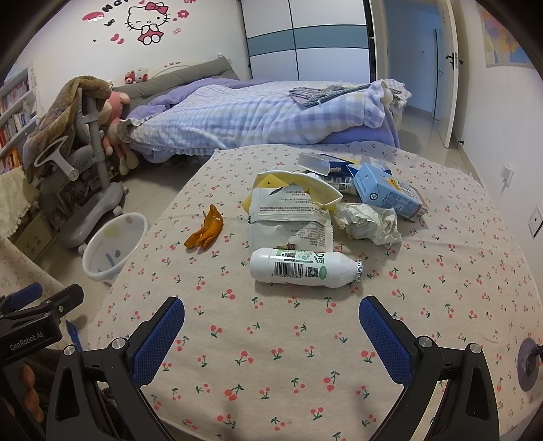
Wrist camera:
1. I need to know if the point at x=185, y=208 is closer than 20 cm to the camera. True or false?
false
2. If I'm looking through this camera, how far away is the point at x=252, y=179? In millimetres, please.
Somewhere near 402 mm.
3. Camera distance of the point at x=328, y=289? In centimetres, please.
Roughly 21.7 cm from the viewpoint.
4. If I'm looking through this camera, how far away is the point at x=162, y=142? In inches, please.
Somewhere near 36.5 in.
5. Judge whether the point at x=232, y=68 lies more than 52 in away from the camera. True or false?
true
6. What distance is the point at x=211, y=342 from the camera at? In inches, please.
I'd say 7.3 in.
